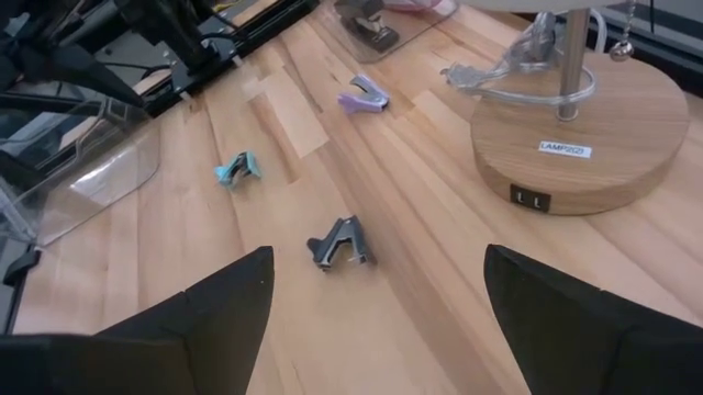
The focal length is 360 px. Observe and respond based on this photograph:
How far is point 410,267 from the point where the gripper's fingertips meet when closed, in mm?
186

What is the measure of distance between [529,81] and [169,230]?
0.418 meters

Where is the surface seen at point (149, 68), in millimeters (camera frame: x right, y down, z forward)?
(-413, -273, 735)

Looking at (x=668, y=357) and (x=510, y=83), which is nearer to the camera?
(x=668, y=357)

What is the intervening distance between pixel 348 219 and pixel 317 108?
19.2 centimetres

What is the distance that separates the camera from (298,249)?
13.42 inches

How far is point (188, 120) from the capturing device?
568mm

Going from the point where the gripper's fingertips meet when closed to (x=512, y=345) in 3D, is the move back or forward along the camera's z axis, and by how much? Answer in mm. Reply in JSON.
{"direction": "back", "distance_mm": 18}

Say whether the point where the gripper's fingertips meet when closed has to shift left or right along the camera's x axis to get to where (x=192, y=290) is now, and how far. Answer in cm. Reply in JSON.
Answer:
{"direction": "left", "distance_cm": 4.3}

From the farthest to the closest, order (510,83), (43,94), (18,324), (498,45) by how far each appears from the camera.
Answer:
(43,94) → (18,324) → (498,45) → (510,83)

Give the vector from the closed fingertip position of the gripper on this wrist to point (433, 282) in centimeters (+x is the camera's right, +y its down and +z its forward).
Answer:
(5.4, 4.5, 16.4)

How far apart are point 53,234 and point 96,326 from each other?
0.794 ft

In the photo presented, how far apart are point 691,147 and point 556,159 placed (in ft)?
0.319

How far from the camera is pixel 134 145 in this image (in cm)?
59.5

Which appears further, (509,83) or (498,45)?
(498,45)

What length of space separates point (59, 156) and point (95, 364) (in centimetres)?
79.2

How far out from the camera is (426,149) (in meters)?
0.346

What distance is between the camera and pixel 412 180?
33.2cm

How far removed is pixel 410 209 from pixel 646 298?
171 mm

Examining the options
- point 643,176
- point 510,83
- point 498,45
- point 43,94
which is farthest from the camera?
point 43,94

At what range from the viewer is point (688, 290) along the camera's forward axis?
0.210m

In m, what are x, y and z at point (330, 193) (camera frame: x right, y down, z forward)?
(-0.019, -0.006, 0.364)

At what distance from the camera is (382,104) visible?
0.394 meters

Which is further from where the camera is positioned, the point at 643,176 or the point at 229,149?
the point at 229,149

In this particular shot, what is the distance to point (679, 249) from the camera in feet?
0.731

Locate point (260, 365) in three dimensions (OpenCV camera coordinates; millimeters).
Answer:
(-72, 137, 291)

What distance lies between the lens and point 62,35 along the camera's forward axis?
0.966ft
